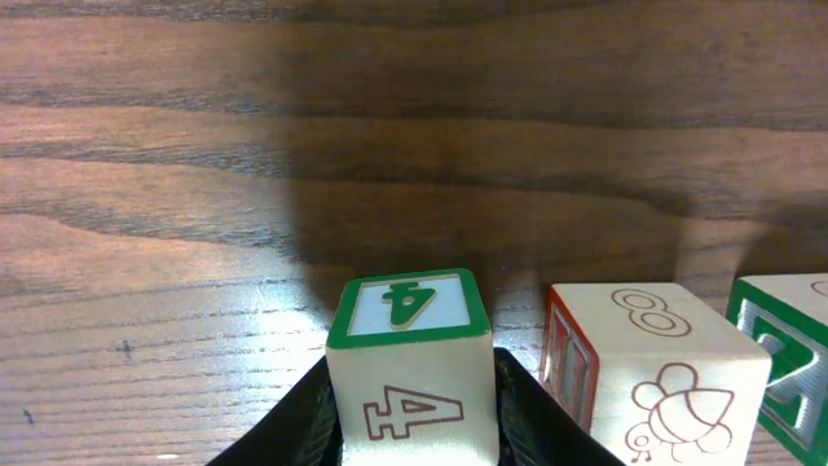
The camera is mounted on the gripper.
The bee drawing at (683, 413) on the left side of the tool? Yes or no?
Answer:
no
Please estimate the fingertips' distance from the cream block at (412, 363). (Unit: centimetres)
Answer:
about 2.4 centimetres
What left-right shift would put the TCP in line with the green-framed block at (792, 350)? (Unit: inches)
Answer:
right: 3.1 inches
